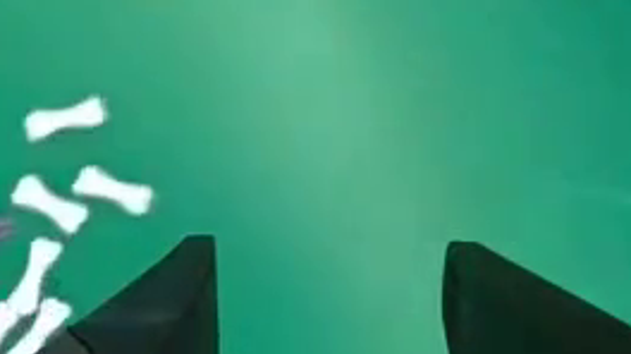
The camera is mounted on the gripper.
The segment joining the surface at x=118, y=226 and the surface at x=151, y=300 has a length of 0.185 metres.
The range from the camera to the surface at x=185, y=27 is 0.270 metres.
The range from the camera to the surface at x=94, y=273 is 0.259 metres.
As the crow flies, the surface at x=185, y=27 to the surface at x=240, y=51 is 0.021 metres.
